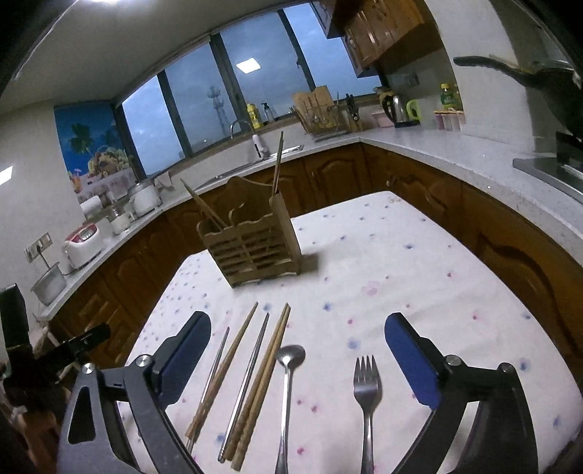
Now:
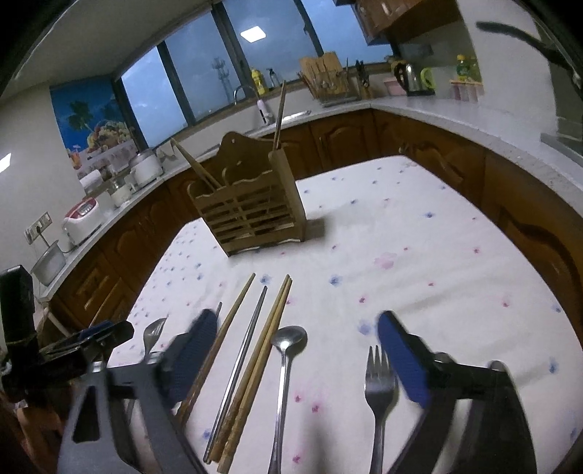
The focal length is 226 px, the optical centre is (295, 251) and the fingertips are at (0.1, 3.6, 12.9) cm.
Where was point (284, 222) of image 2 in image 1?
[283, 257]
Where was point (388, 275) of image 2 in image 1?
[374, 300]
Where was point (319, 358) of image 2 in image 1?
[316, 370]
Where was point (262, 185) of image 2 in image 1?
[264, 226]
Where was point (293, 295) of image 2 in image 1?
[292, 320]
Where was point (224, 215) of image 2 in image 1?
[229, 251]
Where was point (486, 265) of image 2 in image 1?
[459, 287]
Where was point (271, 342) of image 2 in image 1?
[274, 358]
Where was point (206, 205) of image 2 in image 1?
[214, 242]
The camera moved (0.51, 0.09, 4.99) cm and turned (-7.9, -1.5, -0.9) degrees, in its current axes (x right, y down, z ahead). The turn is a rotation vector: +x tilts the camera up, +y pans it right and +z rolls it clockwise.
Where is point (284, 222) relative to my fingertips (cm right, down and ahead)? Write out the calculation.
Same point in image 1: (283, 257)
Lens distortion: small
Corrected for the turn = (283, 257) rotated by (7.9, 1.5, 0.9) degrees = (289, 226)
Parallax in x = 289 - 284 = 5 px, too small to triangulate
Depth by eye ≈ 32.1 cm
Right of the camera = (x - centre x) * depth / focal length = (284 - 295) * 32.1 / 226 = -1.6 cm
Down from the camera = (y - centre y) * depth / focal length = (222 - 251) * 32.1 / 226 = -4.1 cm
From the fingertips = (right, down, depth) - fingertips = (-1.6, -4.1, 32.1) - (0.1, 3.6, 12.9) = (-1.7, -7.7, 19.2) cm
Between the fingers? no
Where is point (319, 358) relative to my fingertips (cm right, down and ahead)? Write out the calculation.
Same point in image 1: (316, 370)
Lens distortion: too large to triangulate
Depth by eye ≈ 18.9 cm
Right of the camera ≈ 2.2 cm
Down from the camera ≈ 9.7 cm
From the fingertips = (right, down, depth) - fingertips = (2.2, 9.7, 18.9) - (0.1, 3.6, 12.9) = (2.1, 6.1, 6.0) cm
Between the fingers? no
